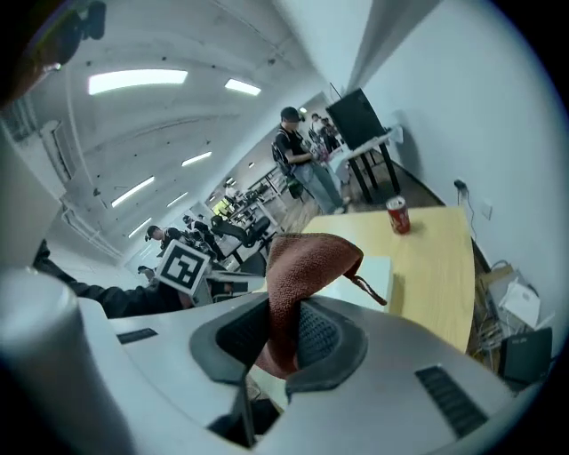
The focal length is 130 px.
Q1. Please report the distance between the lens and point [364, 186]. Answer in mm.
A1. 1540 mm.

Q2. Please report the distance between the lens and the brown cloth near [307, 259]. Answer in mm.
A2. 97 mm.

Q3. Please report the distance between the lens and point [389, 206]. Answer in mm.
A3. 291 mm.

